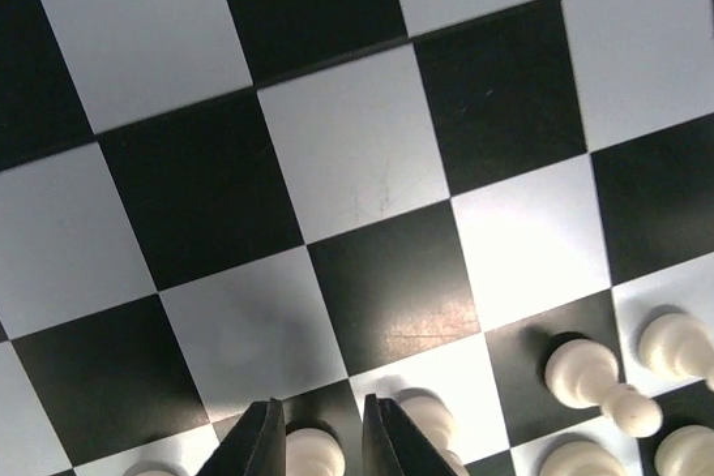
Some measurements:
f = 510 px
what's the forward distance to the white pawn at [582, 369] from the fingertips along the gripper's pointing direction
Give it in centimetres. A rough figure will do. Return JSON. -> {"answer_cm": 2}
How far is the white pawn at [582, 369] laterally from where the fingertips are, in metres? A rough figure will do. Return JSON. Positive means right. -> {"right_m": 0.06}
